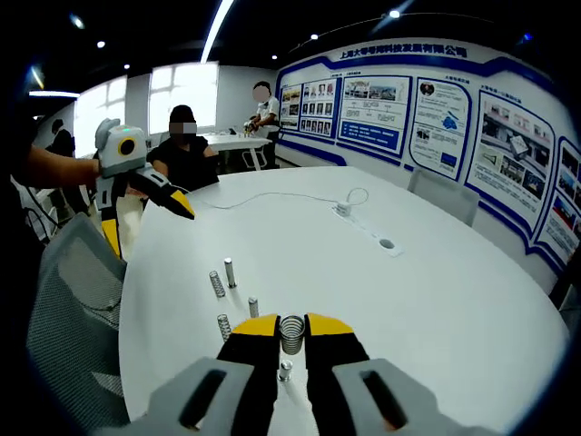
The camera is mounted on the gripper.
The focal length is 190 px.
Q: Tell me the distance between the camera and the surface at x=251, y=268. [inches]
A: Approx. 13.5 inches.
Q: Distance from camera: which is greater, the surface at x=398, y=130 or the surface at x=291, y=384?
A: The surface at x=398, y=130.
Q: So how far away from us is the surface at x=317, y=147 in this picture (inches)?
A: Approx. 126.9 inches.
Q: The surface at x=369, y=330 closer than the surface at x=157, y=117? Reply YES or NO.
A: YES.
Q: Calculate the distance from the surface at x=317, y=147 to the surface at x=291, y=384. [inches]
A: Approx. 136.2 inches.
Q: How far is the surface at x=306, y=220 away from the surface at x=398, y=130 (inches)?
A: Approx. 82.0 inches.
